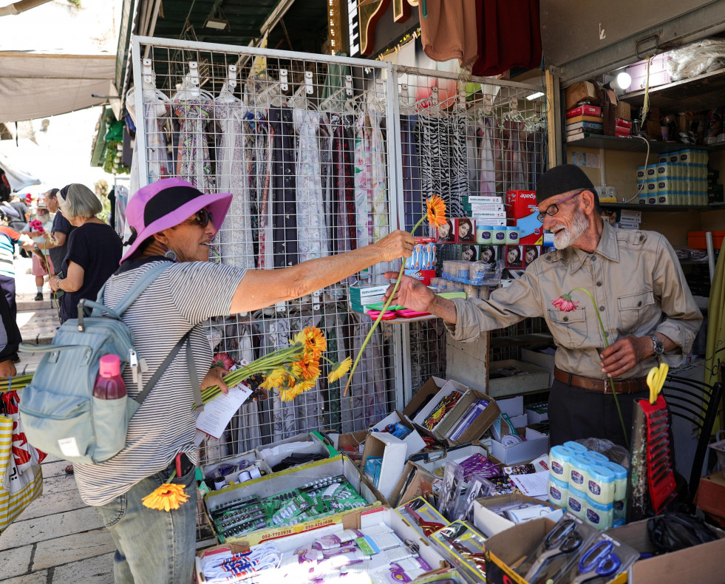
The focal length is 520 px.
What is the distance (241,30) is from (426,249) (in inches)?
168

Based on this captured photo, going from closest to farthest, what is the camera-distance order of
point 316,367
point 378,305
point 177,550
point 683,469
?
1. point 177,550
2. point 316,367
3. point 378,305
4. point 683,469

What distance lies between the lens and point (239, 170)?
3.09 metres

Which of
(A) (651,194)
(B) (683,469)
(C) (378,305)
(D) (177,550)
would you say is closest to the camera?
(D) (177,550)

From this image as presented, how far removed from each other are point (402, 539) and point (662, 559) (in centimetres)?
111

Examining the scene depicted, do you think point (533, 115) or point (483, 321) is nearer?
point (483, 321)

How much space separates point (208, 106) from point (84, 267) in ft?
5.05

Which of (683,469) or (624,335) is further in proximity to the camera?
(683,469)

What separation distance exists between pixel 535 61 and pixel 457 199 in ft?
3.64

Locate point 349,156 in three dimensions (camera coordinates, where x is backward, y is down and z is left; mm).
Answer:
(-3402, -895, 83)

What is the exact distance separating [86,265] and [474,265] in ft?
8.80

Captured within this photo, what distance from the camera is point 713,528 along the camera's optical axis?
1.45 m

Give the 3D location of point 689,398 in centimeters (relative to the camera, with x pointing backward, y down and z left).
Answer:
(-359, 74, -227)

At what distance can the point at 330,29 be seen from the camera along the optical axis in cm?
515

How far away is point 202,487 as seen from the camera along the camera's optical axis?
2.63m

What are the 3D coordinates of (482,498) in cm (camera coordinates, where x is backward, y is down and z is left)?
(-191, 76, -44)

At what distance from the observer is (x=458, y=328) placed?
99.3 inches

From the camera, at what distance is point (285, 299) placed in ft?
5.32

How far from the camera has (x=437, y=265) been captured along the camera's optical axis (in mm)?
3490

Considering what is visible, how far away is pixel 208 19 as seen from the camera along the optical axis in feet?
17.9

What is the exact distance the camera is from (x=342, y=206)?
3.38m

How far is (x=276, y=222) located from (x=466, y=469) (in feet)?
5.90

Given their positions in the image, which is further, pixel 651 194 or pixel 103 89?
pixel 103 89
